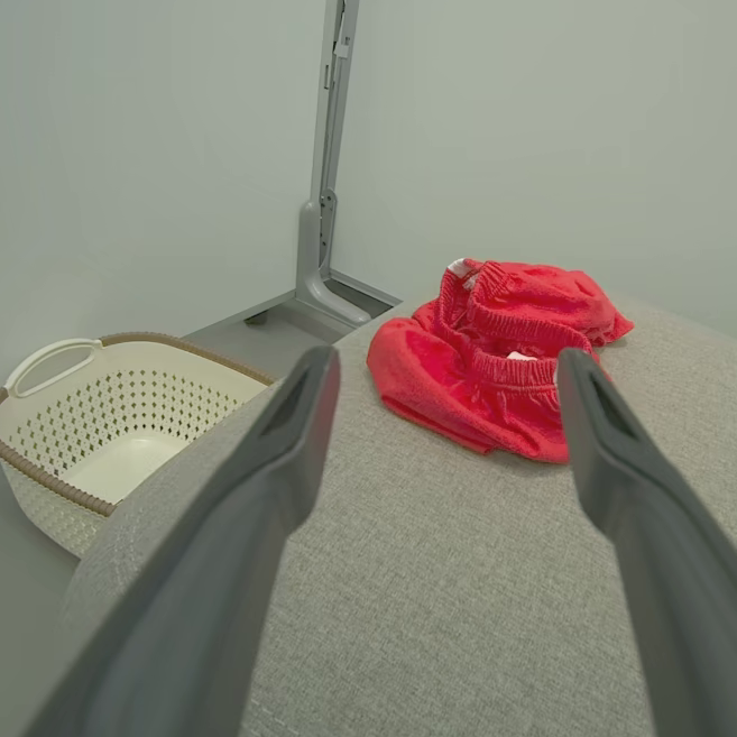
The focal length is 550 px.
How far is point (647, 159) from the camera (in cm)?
77.3
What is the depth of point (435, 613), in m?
0.23
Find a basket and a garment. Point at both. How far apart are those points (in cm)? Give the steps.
Basket: at (107, 423), depth: about 69.4 cm
Garment: at (486, 366), depth: about 31.0 cm
Offset in the image plane: about 45.5 cm
Depth offset = 69.4 - 31.0 = 38.4 cm
Straight-line distance = sqrt(offset in the image plane^2 + depth offset^2) = sqrt(45.5^2 + 38.4^2) = 59.5 cm
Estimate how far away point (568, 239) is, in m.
0.87
